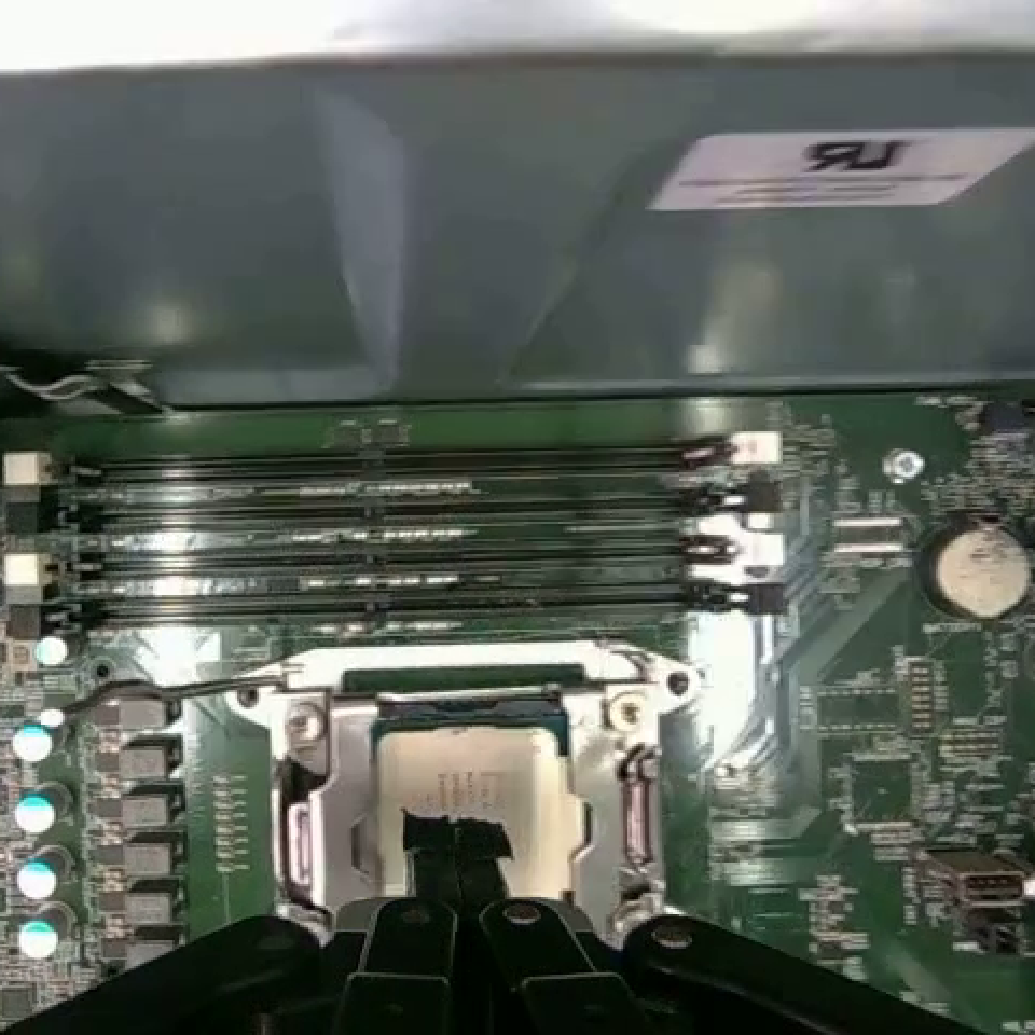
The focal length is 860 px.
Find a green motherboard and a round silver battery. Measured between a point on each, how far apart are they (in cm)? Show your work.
Green motherboard: at (854, 734), depth ≈ 19.0 cm
Round silver battery: at (975, 568), depth ≈ 18.4 cm
Gap across the image ≈ 4.4 cm
Depth gap = 19.0 − 18.4 = 0.6 cm
Distance = √(gap across the image² + depth gap²) = √(4.4² + 0.6²) = 4.4 cm
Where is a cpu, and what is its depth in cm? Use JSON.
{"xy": [468, 775], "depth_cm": 18.0}
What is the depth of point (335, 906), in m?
0.17
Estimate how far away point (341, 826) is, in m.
0.17
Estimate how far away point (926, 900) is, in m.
0.19
